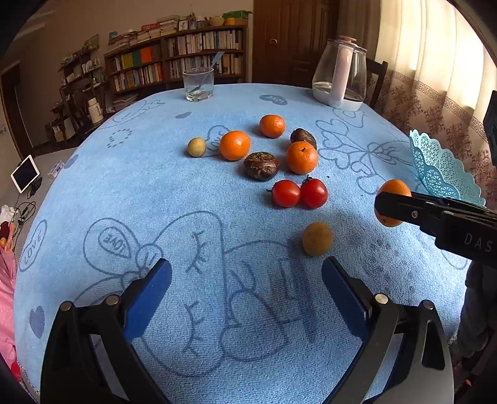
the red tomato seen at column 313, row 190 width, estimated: 3cm
